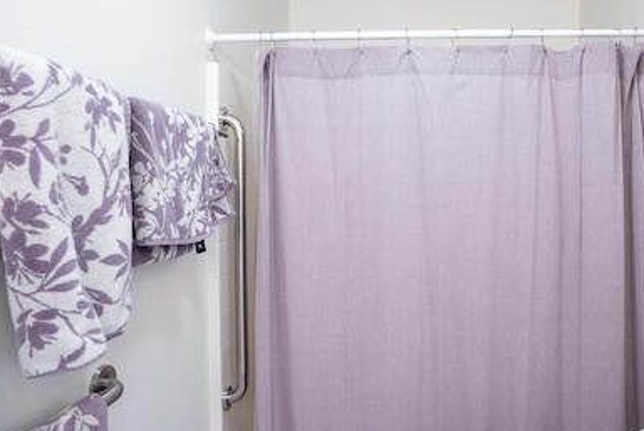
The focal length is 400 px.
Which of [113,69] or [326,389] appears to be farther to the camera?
[326,389]

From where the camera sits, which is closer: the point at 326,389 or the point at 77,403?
the point at 77,403

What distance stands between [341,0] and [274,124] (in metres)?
1.16

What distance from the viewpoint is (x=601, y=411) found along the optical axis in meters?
1.14

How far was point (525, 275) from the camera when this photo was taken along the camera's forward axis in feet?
3.82

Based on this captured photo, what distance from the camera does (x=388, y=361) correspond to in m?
1.27

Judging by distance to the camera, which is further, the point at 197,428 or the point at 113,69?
the point at 197,428

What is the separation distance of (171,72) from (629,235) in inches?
57.2

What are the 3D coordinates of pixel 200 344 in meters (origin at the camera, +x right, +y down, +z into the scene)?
(-0.35, 0.39, 1.35)

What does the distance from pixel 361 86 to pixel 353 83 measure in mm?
29

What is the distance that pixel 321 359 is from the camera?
1319mm

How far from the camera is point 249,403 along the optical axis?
5.65 feet

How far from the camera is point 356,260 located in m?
1.28

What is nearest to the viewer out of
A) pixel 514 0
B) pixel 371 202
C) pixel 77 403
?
pixel 77 403

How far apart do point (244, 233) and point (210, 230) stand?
43 cm

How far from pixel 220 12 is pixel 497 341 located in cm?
141

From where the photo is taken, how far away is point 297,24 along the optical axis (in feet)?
6.95

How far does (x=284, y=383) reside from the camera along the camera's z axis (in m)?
1.37

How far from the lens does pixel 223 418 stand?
4.70ft

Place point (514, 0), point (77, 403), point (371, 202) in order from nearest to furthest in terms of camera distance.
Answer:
1. point (77, 403)
2. point (371, 202)
3. point (514, 0)

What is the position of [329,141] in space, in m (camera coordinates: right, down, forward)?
(0.04, -0.24, 1.27)

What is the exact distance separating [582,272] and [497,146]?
1.56 feet

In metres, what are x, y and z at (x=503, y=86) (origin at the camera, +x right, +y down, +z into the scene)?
(0.58, -0.41, 1.15)
